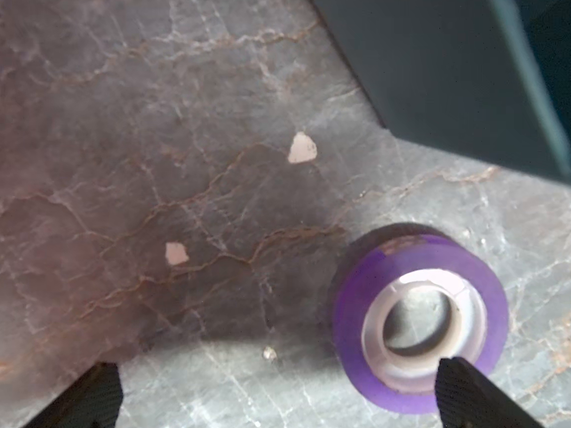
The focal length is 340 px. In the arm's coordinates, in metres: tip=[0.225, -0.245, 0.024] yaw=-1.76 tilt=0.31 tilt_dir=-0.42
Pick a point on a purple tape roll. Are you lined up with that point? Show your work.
Purple tape roll: pixel (430, 252)
Spot straight below the gripper: (275, 342)
Error right in the image ≈ 0.046 m
Error up in the image ≈ 0.031 m
Image right, in the arm's axes = (cos(yaw), sin(yaw)) = (cos(-1.76), sin(-1.76)) = (-0.188, -0.982)
Image up, in the arm's axes = (-sin(yaw), cos(yaw)) = (0.982, -0.188)
Move = error right · image right + error up · image up = 0.046 · (-0.188, -0.982) + 0.031 · (0.982, -0.188) = (0.022, -0.051) m
New position = tip + move = (0.225, -0.245) + (0.022, -0.051) = (0.247, -0.296) m
Distance to move = √(0.022² + (-0.051)²) = 0.056 m
Lined up (within 0.02 m)? 0.056 ≥ 0.02, so no
